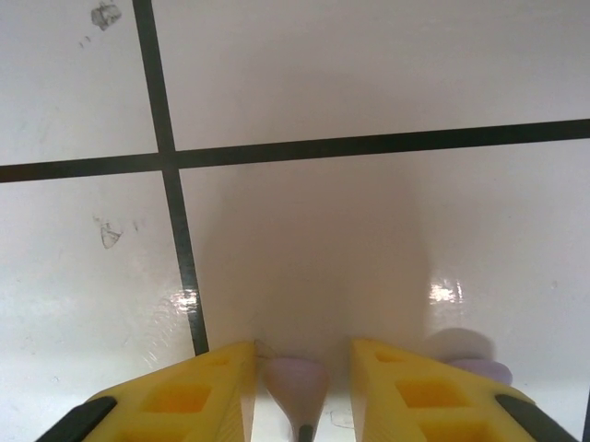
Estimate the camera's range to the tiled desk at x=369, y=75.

74 mm

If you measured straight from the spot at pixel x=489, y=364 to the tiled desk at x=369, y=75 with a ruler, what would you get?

74 mm

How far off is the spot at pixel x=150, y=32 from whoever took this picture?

74 mm

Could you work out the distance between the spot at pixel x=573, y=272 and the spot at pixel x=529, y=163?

28 mm

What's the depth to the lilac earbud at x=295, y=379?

89 mm

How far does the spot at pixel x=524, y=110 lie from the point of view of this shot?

74 mm

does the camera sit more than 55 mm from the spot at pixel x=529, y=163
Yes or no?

yes

